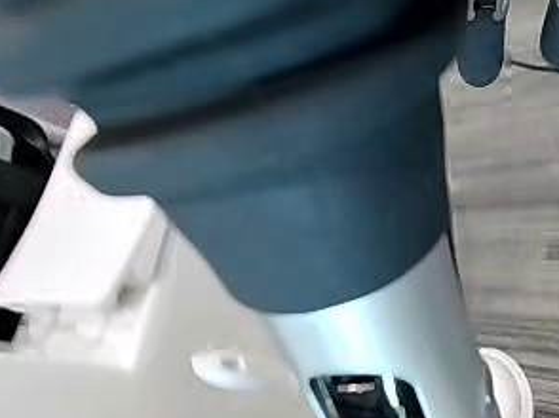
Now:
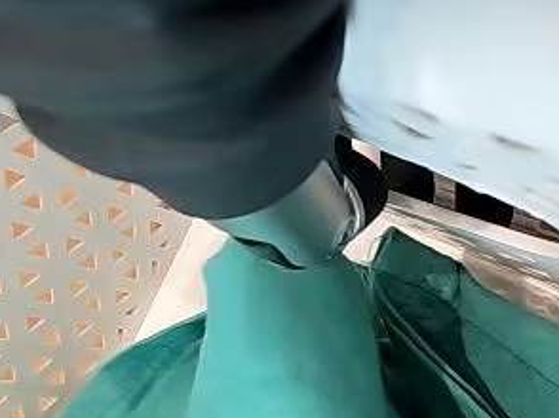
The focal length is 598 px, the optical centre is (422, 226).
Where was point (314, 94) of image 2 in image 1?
on the gripper
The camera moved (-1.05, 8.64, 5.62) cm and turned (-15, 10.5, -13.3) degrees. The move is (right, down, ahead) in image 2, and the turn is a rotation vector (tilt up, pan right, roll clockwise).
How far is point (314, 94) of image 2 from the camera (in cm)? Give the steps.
Same point in image 1: it moves with the camera, so can't triangulate
Estimated depth ~ 6.6 cm
